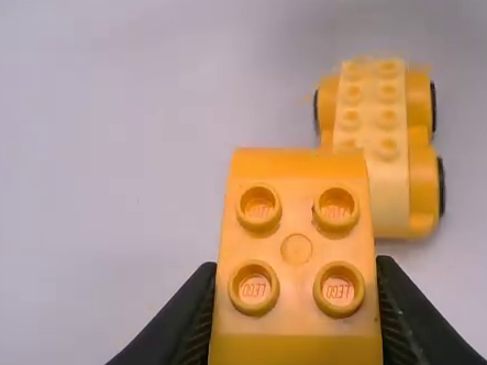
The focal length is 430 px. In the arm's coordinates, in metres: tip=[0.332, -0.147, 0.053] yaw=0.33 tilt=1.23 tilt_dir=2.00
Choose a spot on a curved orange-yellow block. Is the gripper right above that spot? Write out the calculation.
Curved orange-yellow block: pixel (297, 246)
Going straight down, the gripper lands at: (296, 284)
Error right in the picture ≈ 0.003 m
Error up in the picture ≈ 0.002 m
Picture right, in the arm's axes = (cos(yaw), sin(yaw)) = (cos(0.33), sin(0.33)) = (0.946, 0.324)
Picture up, in the arm's axes = (-sin(yaw), cos(yaw)) = (-0.324, 0.946)
Move = error right × picture right + error up × picture up = 0.003 × (0.946, 0.324) + 0.002 × (-0.324, 0.946) = (0.002, 0.003) m
New position = tip + move = (0.332, -0.147) + (0.002, 0.003) = (0.334, -0.144) m
Distance to move = √(0.002² + 0.003²) = 0.004 m
Lined up (within 0.02 m)? 0.004 < 0.02, so yes
